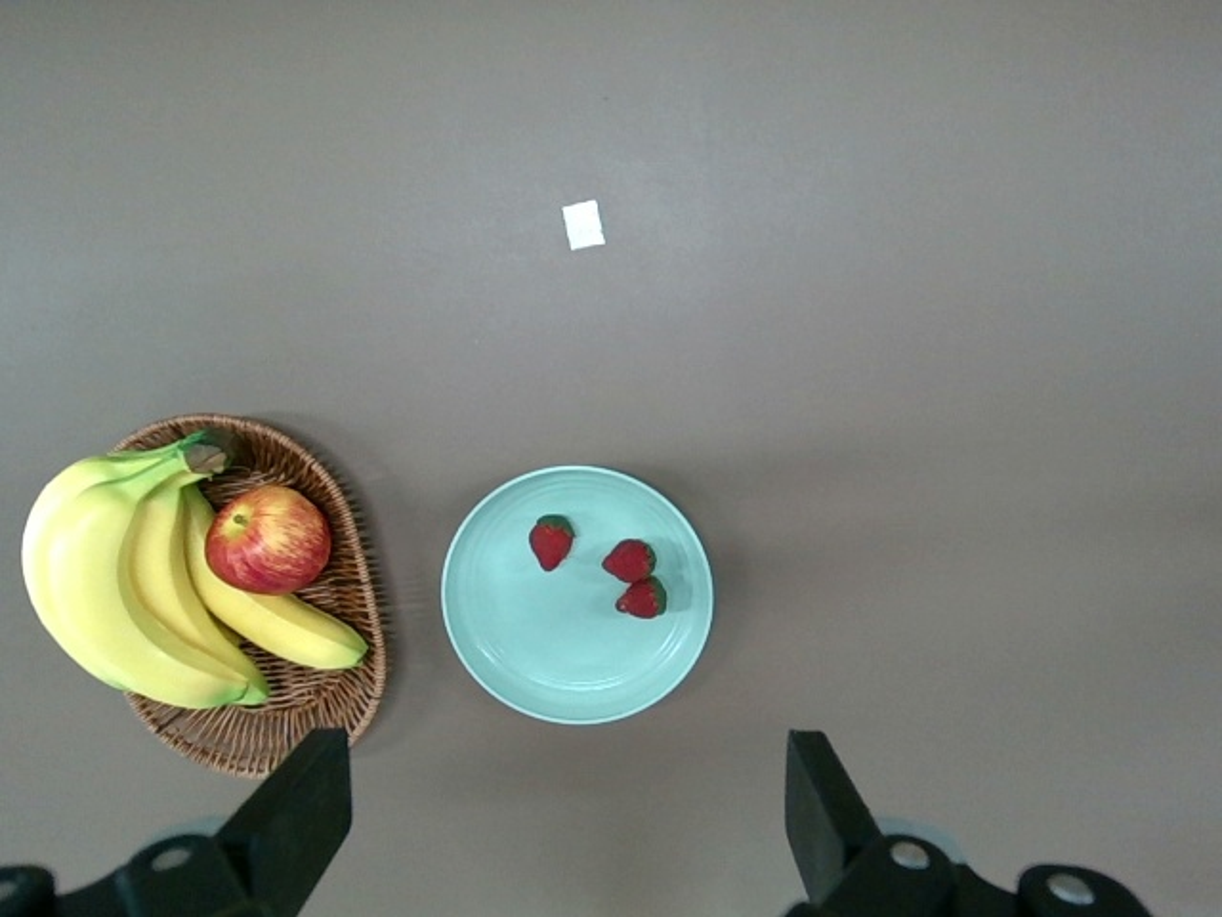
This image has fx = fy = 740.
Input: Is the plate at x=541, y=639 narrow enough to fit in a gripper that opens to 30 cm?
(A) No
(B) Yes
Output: (B)
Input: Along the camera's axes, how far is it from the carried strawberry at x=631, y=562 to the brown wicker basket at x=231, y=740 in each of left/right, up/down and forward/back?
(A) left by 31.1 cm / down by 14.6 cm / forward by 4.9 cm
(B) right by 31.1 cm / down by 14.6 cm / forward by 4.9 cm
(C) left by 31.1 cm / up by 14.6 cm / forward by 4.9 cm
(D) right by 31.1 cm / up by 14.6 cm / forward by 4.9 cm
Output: (A)
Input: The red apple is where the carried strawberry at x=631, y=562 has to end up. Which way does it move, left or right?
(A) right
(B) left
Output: (B)
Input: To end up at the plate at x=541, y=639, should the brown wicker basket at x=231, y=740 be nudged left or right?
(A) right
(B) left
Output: (A)
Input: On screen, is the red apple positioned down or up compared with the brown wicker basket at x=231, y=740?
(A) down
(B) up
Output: (B)
